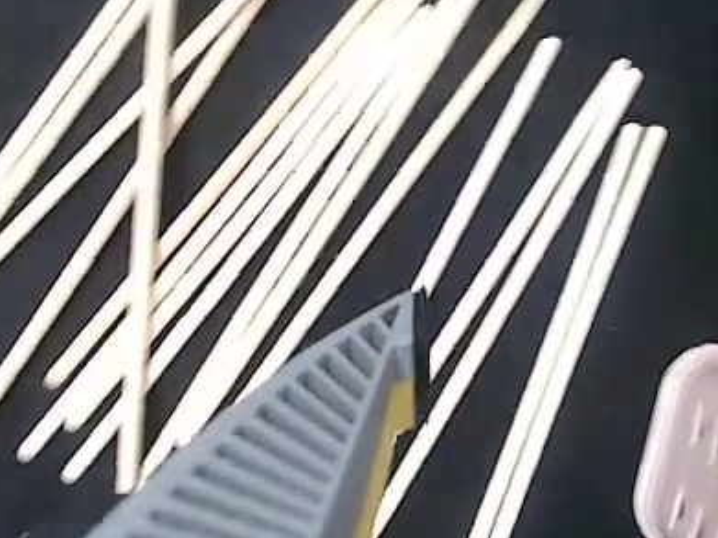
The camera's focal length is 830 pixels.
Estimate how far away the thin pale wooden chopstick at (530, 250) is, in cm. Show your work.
Physical span ≈ 17.1 cm
Endpoints: (390, 520), (625, 68)
Span in the image = √((625 − 390)² + (520 − 68)²) = 509 px
Distance from the camera = focal length × physical span ÷ span in the image = 830 × 17.1 ÷ 509 = 27.9 cm
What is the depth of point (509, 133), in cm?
28.0
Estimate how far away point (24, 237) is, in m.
0.267
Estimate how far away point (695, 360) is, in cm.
28.4
